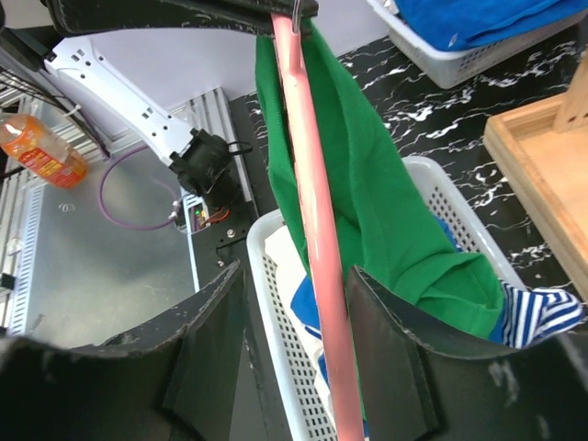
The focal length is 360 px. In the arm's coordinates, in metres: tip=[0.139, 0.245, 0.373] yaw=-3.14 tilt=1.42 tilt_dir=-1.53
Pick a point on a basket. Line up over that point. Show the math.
Basket: at (309, 422)
Where the gripper would land: (371, 384)
Error right in the image: about -0.062 m
Error up in the image: about -0.044 m
Image right, in the arm's axes = (cos(yaw), sin(yaw)) = (cos(-3.14), sin(-3.14)) = (-1.000, -0.002)
Image up, in the arm's axes = (-sin(yaw), cos(yaw)) = (0.002, -1.000)
Move = error right * image right + error up * image up = -0.062 * (-1.000, -0.002) + (-0.044) * (0.002, -1.000) = (0.062, 0.044) m
Goal = tip + move = (0.139, 0.245) + (0.062, 0.044) = (0.201, 0.289) m
Distance to move = sqrt(0.062^2 + 0.044^2) = 0.076 m
Lined up to begin with (within 0.02 m)? 0.076 >= 0.02, so no
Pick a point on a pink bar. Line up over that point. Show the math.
Pink bar: at (310, 174)
Where the gripper would land: (371, 384)
Error right in the image: about 0.013 m, ignoring height (the point only appears left of the landing spot because of the viewpoint)
Error up in the image: about 0.031 m
Image right, in the arm's axes = (cos(yaw), sin(yaw)) = (cos(-3.14), sin(-3.14)) = (-1.000, -0.002)
Image up, in the arm's axes = (-sin(yaw), cos(yaw)) = (0.002, -1.000)
Move = error right * image right + error up * image up = 0.013 * (-1.000, -0.002) + 0.031 * (0.002, -1.000) = (-0.013, -0.031) m
Goal = tip + move = (0.139, 0.245) + (-0.013, -0.031) = (0.126, 0.214) m
Distance to move = sqrt((-0.013)^2 + (-0.031)^2) = 0.034 m
Lined up to begin with (within 0.02 m)? 0.034 >= 0.02, so no
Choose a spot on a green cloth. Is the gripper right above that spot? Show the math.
Green cloth: at (464, 302)
Where the gripper would land: (371, 384)
Error right in the image: about 0.097 m
Error up in the image: about 0.040 m
Image right, in the arm's axes = (cos(yaw), sin(yaw)) = (cos(-3.14), sin(-3.14)) = (-1.000, -0.002)
Image up, in the arm's axes = (-sin(yaw), cos(yaw)) = (0.002, -1.000)
Move = error right * image right + error up * image up = 0.097 * (-1.000, -0.002) + 0.040 * (0.002, -1.000) = (-0.097, -0.040) m
Goal = tip + move = (0.139, 0.245) + (-0.097, -0.040) = (0.042, 0.205) m
Distance to move = sqrt((-0.097)^2 + (-0.040)^2) = 0.105 m
Lined up (within 0.02 m)? 0.105 >= 0.02, so no
